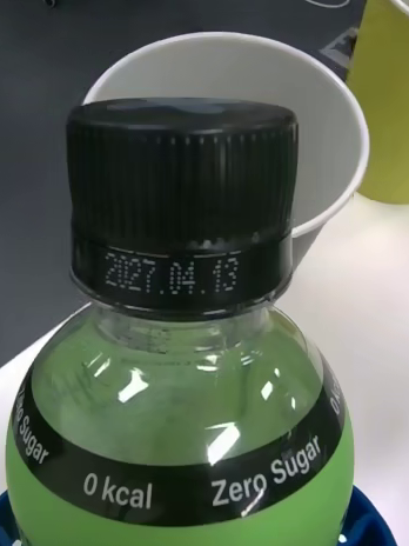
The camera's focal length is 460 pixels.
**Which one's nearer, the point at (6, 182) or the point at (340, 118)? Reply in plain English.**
It's the point at (340, 118).

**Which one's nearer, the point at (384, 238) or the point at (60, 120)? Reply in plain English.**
It's the point at (384, 238).

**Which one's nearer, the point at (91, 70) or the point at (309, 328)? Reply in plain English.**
It's the point at (309, 328).

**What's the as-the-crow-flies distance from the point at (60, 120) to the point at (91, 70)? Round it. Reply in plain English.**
Roughly 0.3 m in a straight line.

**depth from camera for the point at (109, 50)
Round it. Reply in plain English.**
Roughly 1.9 m from the viewpoint.

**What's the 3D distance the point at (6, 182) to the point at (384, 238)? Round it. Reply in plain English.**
I get 1.4 m.

